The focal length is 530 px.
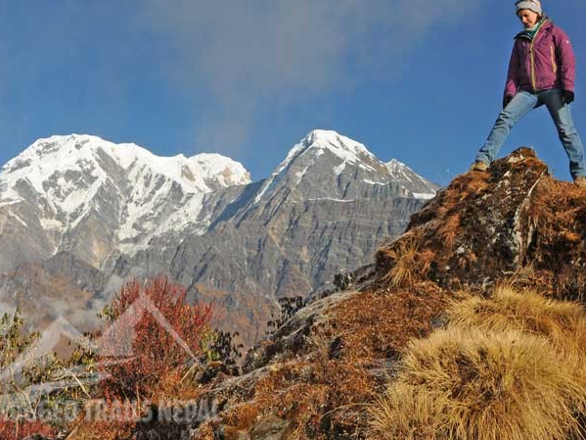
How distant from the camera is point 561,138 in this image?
31.5 feet

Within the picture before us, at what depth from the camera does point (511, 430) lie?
198 inches

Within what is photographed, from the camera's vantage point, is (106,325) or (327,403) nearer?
(327,403)

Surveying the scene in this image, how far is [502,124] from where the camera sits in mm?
9721

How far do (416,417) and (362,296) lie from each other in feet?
12.7

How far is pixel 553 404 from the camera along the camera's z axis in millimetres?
5153

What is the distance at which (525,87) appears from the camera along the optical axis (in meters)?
9.67

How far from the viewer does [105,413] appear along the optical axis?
27.7 ft

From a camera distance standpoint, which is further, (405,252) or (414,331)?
(405,252)

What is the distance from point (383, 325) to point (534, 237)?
292cm

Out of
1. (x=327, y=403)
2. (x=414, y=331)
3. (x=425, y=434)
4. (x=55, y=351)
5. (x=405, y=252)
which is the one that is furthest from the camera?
(x=55, y=351)

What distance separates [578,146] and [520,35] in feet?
7.41

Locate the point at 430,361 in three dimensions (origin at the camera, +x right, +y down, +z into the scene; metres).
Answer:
(1.47, 1.51, 5.70)

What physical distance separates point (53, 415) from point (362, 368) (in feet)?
44.5

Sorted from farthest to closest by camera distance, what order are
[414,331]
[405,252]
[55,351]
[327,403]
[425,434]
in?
[55,351]
[405,252]
[414,331]
[327,403]
[425,434]

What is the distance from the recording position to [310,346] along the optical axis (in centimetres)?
796

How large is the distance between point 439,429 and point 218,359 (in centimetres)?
1063

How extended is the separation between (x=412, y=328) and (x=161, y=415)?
3.89 metres

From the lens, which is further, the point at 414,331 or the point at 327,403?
the point at 414,331

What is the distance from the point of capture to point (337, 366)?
21.7 ft

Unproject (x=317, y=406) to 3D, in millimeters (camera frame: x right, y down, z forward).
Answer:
(275, 2089, 6002)

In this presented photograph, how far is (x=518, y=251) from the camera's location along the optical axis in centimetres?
827

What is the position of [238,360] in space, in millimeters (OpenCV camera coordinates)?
(-1787, 4563, 17405)
